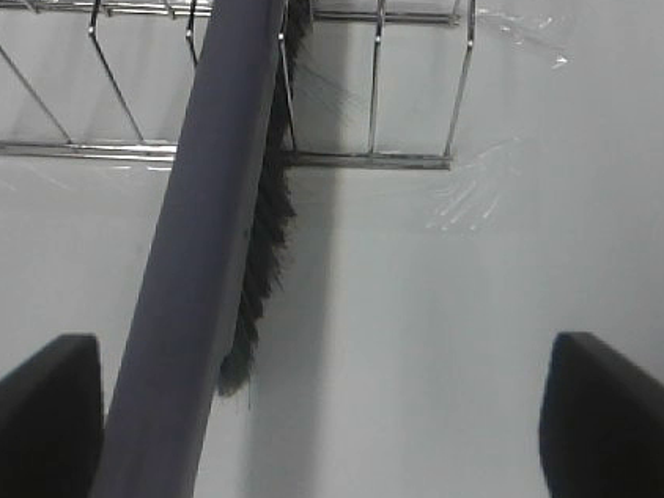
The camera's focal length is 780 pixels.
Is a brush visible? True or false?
True.
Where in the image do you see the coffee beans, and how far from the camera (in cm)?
I don't see any coffee beans in this image.
